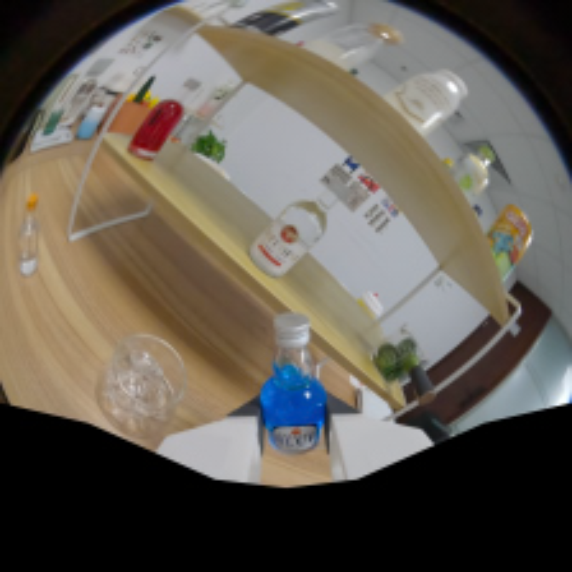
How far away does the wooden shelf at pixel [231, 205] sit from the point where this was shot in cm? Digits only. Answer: 24.6
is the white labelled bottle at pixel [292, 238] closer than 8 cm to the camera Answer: no
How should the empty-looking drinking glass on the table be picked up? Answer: Grip it gently and keep it steady, since glass can break.
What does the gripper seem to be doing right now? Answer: Holding a bottle, perhaps to pour a drink
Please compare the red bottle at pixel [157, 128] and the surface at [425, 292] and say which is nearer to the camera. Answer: red bottle at pixel [157, 128]
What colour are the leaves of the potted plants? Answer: Green
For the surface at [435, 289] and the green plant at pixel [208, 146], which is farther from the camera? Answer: surface at [435, 289]
